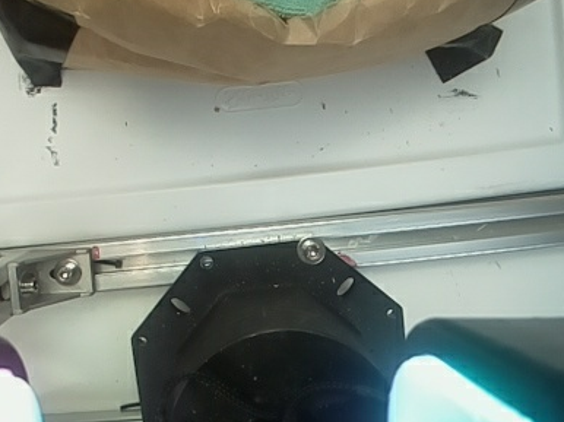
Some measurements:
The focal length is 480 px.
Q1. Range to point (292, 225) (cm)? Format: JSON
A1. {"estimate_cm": 28.8}

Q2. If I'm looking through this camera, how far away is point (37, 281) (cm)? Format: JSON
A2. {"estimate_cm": 26.2}

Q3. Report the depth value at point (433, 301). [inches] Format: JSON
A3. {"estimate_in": 12.3}

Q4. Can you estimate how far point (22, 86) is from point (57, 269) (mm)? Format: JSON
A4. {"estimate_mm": 110}

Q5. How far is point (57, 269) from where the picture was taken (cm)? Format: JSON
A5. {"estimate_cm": 26.6}

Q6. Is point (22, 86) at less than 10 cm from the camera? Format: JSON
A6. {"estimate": false}

